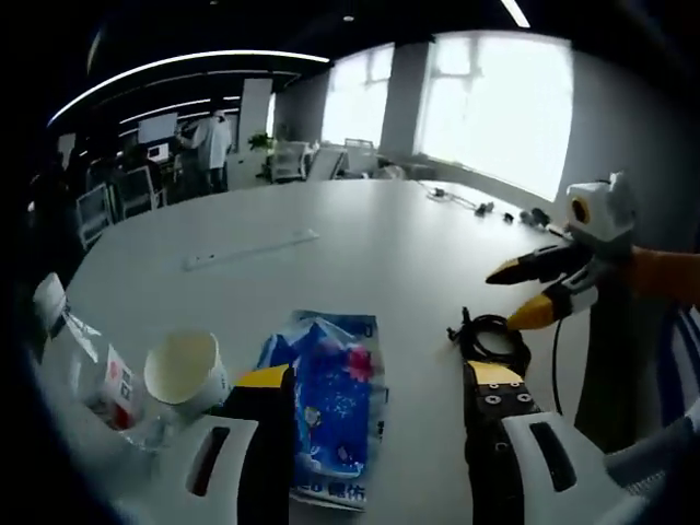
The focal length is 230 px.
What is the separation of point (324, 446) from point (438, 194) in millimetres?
1168

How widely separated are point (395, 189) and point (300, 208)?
55.2 centimetres

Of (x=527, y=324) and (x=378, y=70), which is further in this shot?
(x=378, y=70)

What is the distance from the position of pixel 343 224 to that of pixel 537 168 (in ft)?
6.66

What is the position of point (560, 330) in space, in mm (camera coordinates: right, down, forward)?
(352, 115, 309)

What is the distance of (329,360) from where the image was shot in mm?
212

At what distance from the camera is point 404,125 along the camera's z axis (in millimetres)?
2434

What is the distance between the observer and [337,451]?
5.52 inches

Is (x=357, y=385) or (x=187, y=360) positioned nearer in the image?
(x=187, y=360)

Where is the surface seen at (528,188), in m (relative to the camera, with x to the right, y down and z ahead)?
(1.473, -0.746, 1.692)

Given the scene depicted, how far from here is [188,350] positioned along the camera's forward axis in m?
0.14

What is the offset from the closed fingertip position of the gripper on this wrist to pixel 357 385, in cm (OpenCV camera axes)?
(-1.0, 6.0, 7.5)

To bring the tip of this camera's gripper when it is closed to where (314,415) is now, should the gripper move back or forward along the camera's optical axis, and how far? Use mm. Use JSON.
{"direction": "forward", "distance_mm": 36}

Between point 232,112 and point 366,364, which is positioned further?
point 232,112

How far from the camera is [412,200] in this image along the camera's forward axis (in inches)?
36.22

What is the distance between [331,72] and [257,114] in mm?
2016

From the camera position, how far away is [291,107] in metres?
4.38

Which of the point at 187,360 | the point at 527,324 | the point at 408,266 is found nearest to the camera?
the point at 187,360

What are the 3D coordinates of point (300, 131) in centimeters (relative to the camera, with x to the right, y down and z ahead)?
(-156.3, -303.0, 429.7)

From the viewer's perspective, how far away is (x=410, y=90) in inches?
85.94

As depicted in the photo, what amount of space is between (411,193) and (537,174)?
1515 mm

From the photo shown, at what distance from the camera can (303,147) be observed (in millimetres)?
2833

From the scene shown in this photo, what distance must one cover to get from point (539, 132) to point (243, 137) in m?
5.38

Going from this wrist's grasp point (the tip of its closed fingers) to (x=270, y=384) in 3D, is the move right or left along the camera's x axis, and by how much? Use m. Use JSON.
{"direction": "left", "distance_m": 0.041}

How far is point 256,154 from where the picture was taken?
102.52 inches

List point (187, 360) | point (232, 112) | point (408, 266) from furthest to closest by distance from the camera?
point (232, 112), point (408, 266), point (187, 360)

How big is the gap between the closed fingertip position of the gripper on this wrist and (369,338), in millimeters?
133
